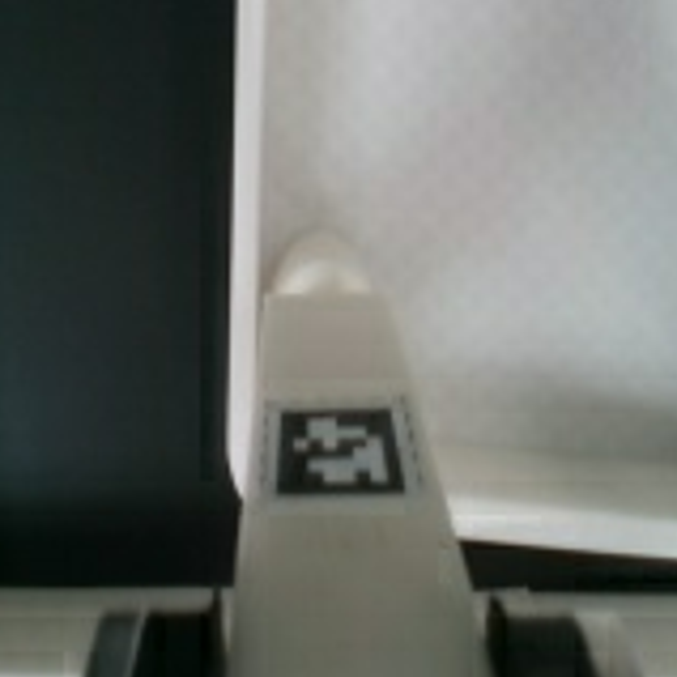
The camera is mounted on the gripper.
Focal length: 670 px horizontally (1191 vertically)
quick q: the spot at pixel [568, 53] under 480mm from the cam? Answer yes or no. Yes.
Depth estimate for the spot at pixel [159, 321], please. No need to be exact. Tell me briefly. Close to 209mm.
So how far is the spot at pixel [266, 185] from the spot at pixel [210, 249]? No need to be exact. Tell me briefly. Close to 21mm.
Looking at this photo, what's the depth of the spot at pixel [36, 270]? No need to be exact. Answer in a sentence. It's 204mm away.
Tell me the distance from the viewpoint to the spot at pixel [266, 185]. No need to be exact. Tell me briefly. About 201mm from the camera.
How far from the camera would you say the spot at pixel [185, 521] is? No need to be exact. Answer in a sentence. It's about 220mm away.
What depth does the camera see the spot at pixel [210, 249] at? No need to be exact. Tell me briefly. Approximately 206mm.
